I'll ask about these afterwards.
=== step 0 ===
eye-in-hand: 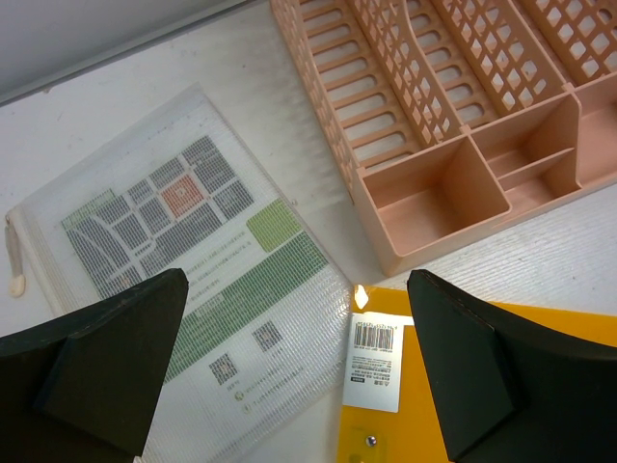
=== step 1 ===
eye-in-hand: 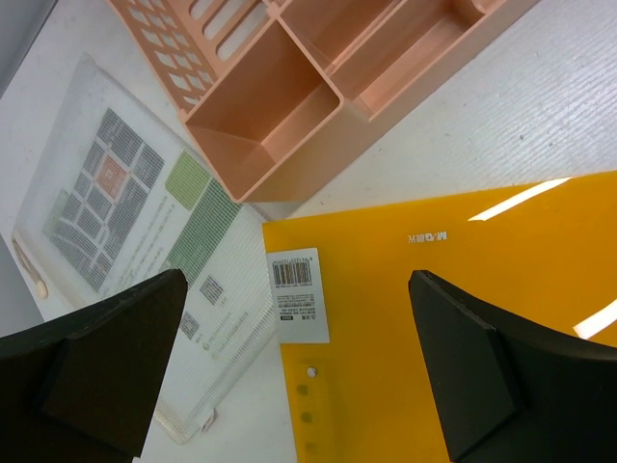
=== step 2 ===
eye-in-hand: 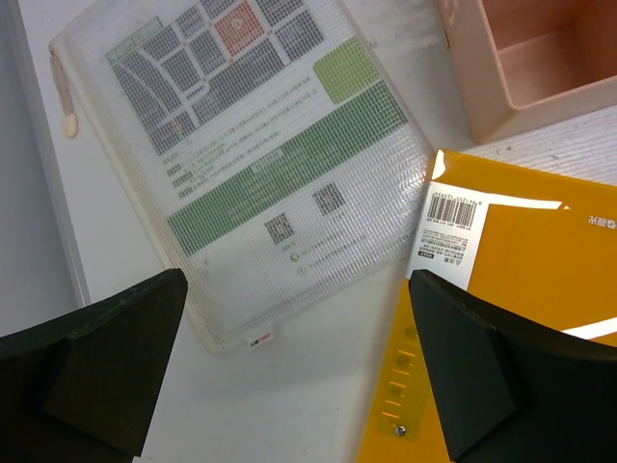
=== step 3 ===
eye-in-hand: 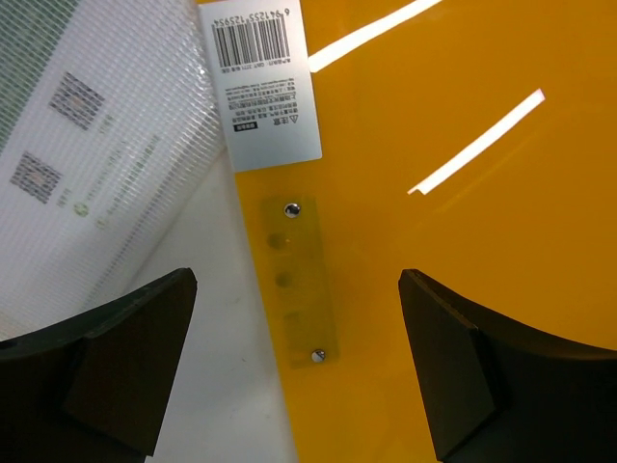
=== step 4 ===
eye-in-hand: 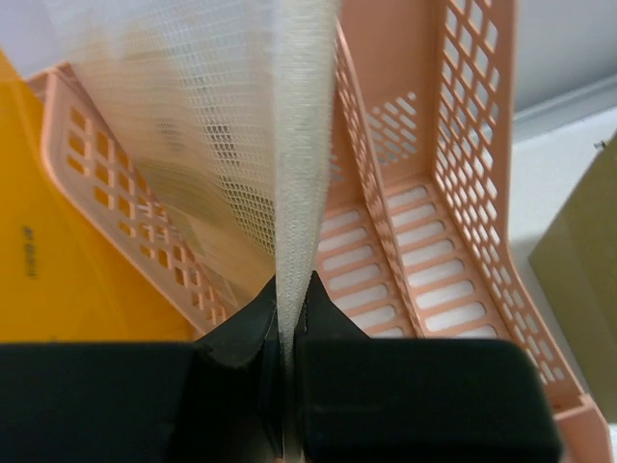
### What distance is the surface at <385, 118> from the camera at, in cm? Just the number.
32.0

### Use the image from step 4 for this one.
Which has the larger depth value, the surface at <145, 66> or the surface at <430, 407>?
surface at <145, 66>

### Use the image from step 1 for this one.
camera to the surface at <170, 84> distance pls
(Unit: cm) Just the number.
23.3

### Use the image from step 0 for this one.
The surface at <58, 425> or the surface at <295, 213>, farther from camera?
surface at <295, 213>

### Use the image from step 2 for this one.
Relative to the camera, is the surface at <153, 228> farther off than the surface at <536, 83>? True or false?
True

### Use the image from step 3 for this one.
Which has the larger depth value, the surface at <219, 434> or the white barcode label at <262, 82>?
surface at <219, 434>

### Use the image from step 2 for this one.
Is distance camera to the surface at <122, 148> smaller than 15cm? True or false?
False

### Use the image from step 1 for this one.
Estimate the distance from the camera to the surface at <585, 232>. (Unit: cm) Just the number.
21.6

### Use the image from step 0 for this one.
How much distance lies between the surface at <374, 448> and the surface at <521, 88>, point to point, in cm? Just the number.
30.7

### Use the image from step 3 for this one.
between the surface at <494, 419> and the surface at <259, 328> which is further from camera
surface at <259, 328>

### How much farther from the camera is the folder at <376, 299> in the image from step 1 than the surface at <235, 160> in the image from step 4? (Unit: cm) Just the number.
7.7

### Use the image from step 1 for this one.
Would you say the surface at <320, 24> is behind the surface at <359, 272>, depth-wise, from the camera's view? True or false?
False

